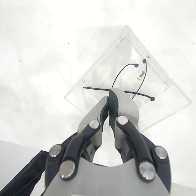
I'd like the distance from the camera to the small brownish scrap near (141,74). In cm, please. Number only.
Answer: 12.9
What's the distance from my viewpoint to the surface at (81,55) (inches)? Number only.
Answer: 5.3
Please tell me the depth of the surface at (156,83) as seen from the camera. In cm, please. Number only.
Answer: 12.9
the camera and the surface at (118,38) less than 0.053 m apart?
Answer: no
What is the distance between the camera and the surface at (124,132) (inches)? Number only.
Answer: 2.9
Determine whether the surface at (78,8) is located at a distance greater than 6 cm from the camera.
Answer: yes
